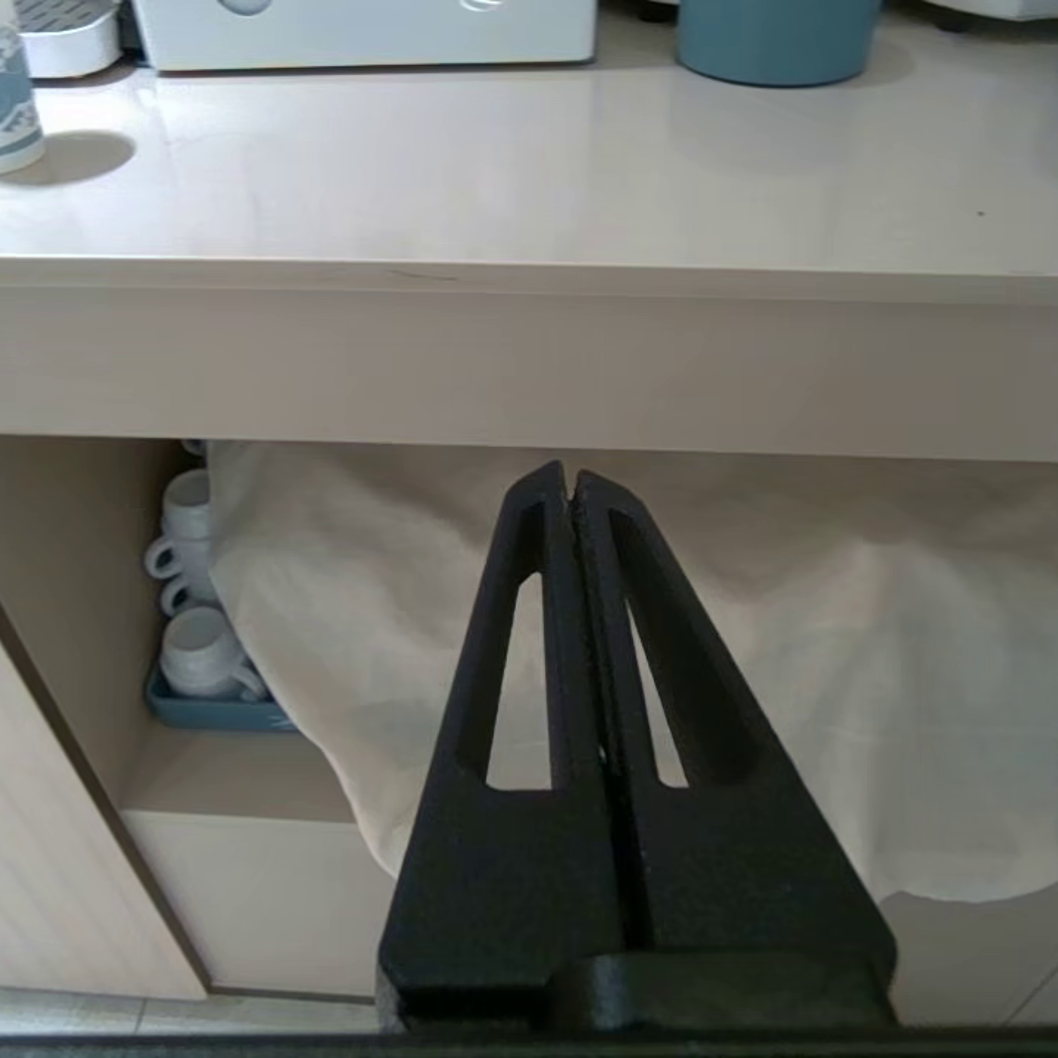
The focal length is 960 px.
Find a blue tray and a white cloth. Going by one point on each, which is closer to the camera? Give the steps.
Blue tray: pixel (196, 714), depth ≈ 83.7 cm
White cloth: pixel (907, 582), depth ≈ 69.3 cm
Comparison: 69.3 < 83.7
Closer to the camera: white cloth
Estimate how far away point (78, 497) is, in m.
0.718
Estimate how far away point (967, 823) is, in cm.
75.2
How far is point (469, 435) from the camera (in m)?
0.500
